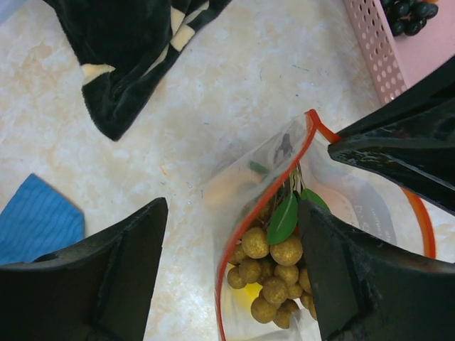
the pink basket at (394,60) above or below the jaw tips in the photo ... above
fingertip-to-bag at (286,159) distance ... 2 inches
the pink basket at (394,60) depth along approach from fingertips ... 8 inches
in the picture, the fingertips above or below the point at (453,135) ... below
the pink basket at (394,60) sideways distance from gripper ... right 7 inches
